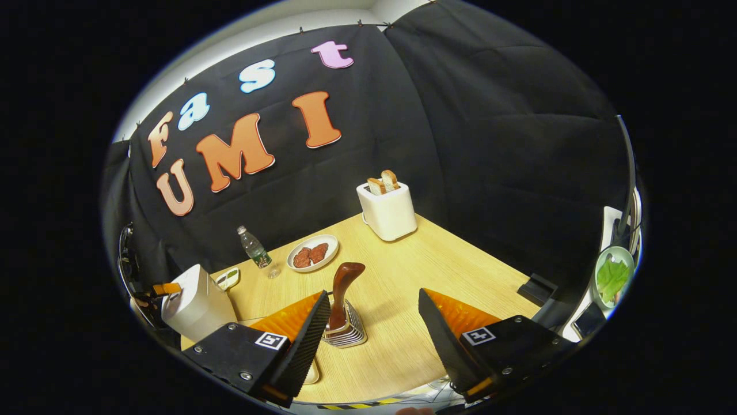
I want to know how far the surface at column 293, row 204 is from the camera. Measure in millimeters. A rough figure will do.
784 mm
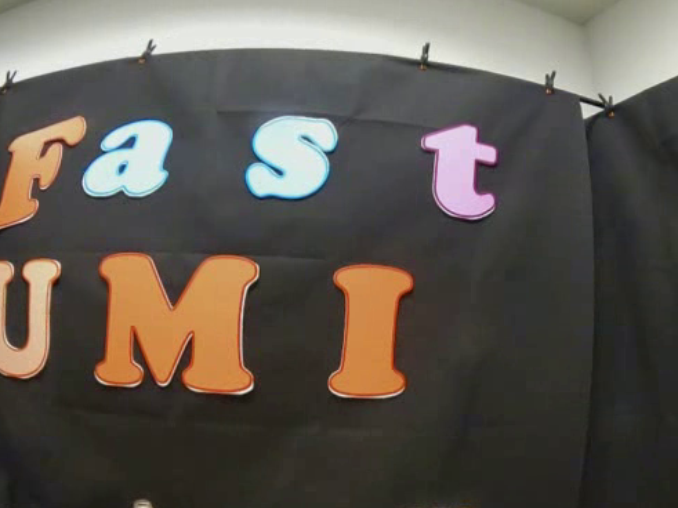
I want to know how far the surface at column 641, row 238 is from the camera. Measure in millimeters. A rough figure will do.
871 mm
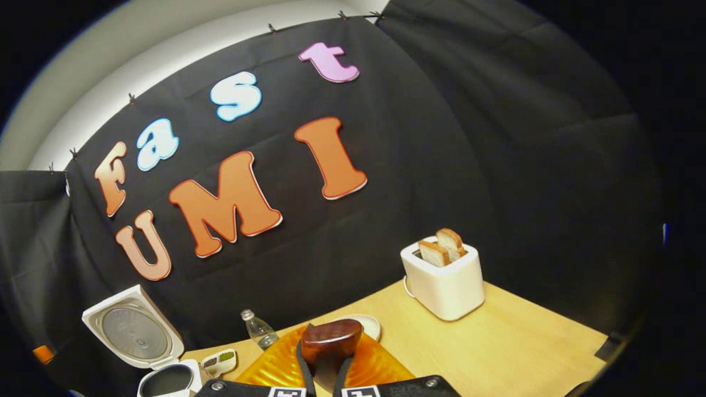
I want to know how far the small dish @ column 219, row 362 is from the camera. Measure in millimeters. A rough figure will do.
464 mm
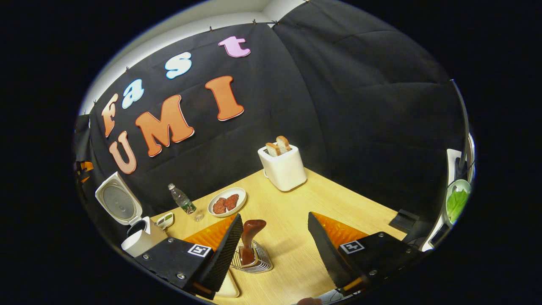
I want to know how far the counter @ column 338, row 203 is from the camera. Measure in millimeters. A rough figure will do.
342 mm
